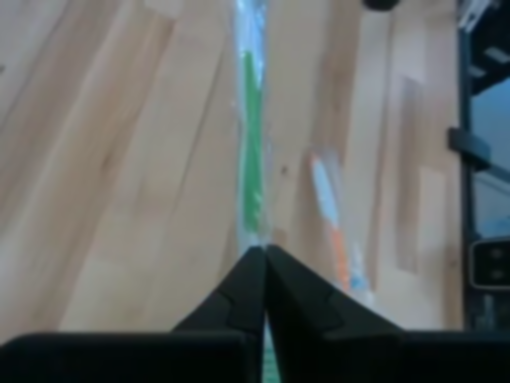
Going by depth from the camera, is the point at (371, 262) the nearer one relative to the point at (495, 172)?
yes
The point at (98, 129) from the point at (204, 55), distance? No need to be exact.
11 cm
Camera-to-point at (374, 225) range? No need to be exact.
31 cm
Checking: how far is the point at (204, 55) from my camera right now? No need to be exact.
29 cm
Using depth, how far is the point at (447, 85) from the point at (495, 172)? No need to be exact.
168 cm
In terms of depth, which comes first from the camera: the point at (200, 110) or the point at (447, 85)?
the point at (200, 110)
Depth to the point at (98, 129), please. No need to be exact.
23 cm
